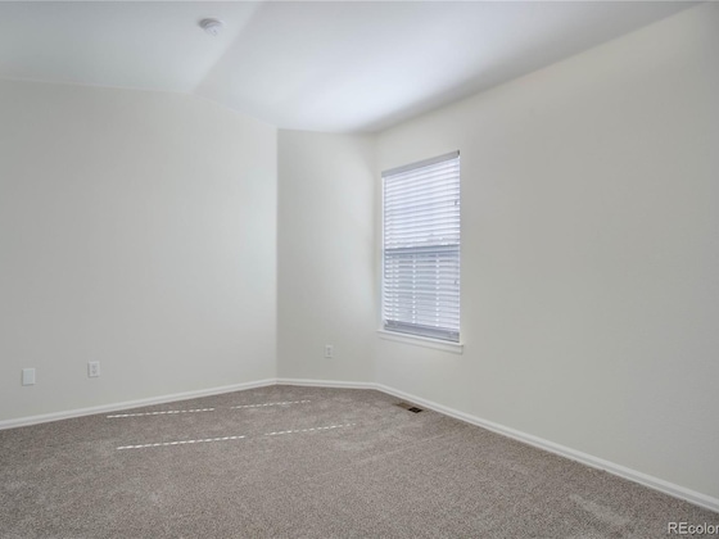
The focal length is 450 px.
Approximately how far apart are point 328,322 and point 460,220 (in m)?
1.63

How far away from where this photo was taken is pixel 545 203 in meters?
2.95

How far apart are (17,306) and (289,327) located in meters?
2.17

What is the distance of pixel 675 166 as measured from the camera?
2369 mm

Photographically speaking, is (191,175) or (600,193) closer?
(600,193)

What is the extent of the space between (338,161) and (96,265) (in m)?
2.31

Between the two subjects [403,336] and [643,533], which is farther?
[403,336]

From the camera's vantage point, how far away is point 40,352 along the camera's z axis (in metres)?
3.23

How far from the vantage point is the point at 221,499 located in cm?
217

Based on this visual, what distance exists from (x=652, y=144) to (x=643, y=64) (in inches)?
17.2

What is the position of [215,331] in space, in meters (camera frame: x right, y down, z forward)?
(-1.30, 0.56, 4.00)

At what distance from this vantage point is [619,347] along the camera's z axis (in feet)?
8.43

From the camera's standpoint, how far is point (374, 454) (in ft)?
9.00

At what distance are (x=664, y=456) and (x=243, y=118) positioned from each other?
13.0 ft

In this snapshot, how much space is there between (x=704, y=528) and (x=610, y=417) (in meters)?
0.63

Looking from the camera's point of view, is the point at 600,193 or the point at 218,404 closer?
the point at 600,193

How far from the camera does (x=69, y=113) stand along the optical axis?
3347 mm

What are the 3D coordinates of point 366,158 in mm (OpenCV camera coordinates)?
(64, -1080, 4402)

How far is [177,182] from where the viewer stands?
3.83m

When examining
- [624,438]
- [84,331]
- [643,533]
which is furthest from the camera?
[84,331]

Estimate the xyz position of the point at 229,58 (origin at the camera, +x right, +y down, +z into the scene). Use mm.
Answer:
(-910, -1470, 3110)

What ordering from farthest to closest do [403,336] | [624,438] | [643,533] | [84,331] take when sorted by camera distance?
[403,336] → [84,331] → [624,438] → [643,533]

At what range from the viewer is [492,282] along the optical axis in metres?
3.27
